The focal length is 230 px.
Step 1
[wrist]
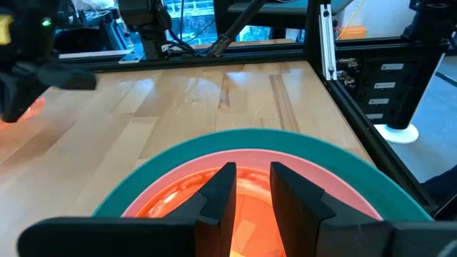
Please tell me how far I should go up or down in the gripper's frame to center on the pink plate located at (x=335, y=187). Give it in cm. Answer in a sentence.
You need 5.4 cm down.
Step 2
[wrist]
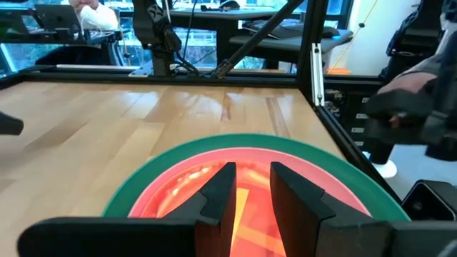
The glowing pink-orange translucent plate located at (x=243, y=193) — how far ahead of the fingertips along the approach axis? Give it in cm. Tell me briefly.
10.2 cm forward.
